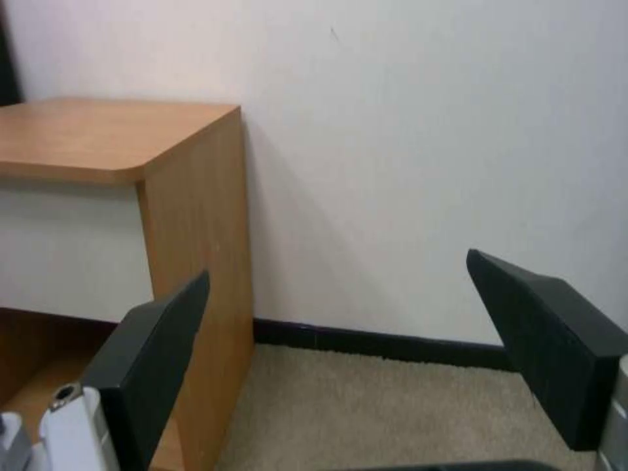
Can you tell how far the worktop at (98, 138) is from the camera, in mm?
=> roughly 407 millimeters
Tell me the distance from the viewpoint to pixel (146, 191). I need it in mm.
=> roughly 343 millimeters
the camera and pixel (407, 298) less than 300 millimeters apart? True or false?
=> false
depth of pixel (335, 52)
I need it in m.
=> roughly 0.571 meters
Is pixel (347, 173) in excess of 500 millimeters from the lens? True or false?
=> true
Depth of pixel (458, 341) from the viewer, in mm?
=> roughly 732 millimeters
